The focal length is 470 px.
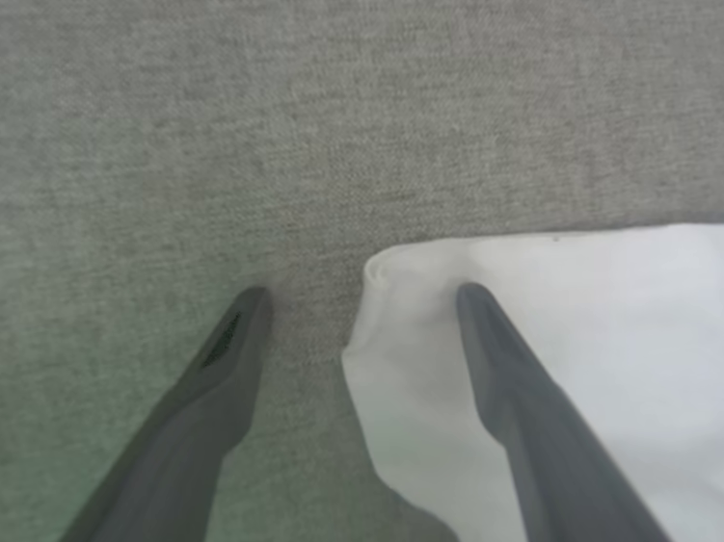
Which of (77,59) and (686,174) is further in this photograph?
(686,174)

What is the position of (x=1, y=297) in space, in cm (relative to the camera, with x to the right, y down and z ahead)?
(-7.0, 0.5, 9.4)

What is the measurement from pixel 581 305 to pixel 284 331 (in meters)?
0.07

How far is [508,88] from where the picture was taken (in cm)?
11.1

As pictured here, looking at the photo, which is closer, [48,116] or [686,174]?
[48,116]

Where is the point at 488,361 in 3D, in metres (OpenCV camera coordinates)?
(0.022, 0.016, 0.081)

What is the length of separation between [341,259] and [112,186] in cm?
4.9

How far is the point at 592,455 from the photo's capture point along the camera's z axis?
0.207ft

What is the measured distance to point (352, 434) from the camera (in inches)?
4.24

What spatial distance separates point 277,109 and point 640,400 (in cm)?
11.6

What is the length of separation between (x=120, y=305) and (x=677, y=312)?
135mm

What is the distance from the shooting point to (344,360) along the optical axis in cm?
10.6

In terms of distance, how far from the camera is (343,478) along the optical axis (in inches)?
4.22

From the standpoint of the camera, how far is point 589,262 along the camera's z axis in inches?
4.57

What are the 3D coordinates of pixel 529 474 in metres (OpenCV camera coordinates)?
(0.024, 0.029, 0.067)

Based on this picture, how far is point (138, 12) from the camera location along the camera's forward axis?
98 millimetres

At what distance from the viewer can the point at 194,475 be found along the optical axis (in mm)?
72

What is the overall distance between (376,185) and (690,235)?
3.40 inches

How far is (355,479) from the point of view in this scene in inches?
4.25

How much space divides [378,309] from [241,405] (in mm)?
37

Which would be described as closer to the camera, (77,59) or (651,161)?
(77,59)
